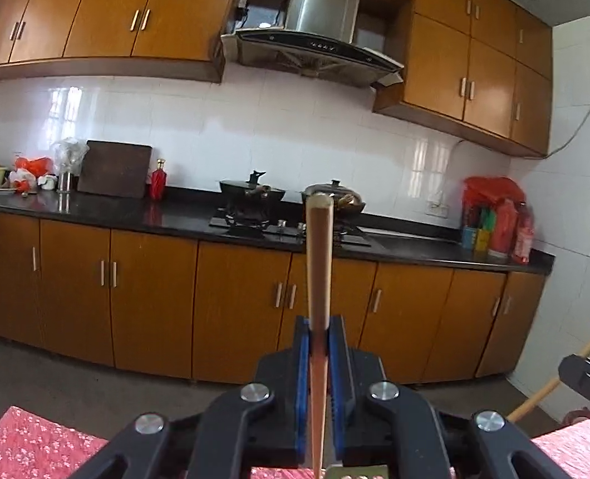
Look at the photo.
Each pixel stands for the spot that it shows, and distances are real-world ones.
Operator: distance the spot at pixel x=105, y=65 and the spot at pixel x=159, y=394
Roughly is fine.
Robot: Close to 1.6 meters.
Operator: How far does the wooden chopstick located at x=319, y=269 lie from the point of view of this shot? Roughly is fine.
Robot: The wooden chopstick located at x=319, y=269 sits about 0.1 meters away.
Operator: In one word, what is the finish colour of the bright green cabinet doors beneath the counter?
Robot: Brown
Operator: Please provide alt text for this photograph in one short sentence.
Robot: A dark gripper holds an upright wooden stick in a kitchen.
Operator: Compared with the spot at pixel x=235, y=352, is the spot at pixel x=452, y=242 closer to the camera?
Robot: No.
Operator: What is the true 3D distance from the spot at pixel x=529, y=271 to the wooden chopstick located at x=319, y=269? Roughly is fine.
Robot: 2.0 meters
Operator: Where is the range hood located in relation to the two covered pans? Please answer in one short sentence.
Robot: The range hood is above the two covered pans.
